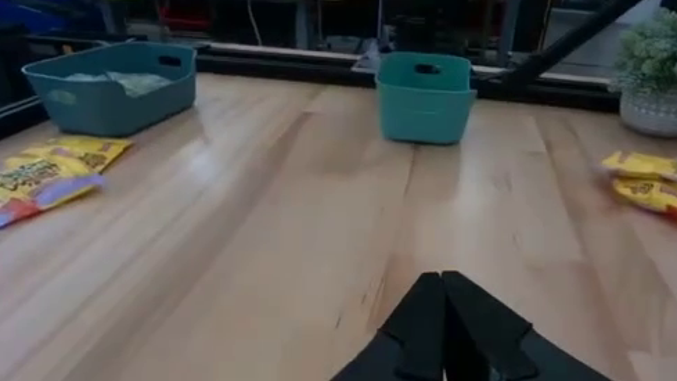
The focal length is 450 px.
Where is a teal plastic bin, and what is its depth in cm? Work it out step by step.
Pixel: (425, 94)
Opposite edges: (378, 95), (472, 101)
Apparent size = sqrt((472 - 378)^2 + (101 - 95)^2) = 94 px
Actual size: about 9.4 cm
Distance from the camera = focal length * actual size / apparent size = 450 * 9.4 / 94 = 45.0 cm
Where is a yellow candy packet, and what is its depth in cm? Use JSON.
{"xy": [672, 198], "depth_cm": 36.2}
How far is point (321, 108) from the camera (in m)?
0.541
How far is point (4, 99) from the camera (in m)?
2.234
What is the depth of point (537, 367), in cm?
6.2
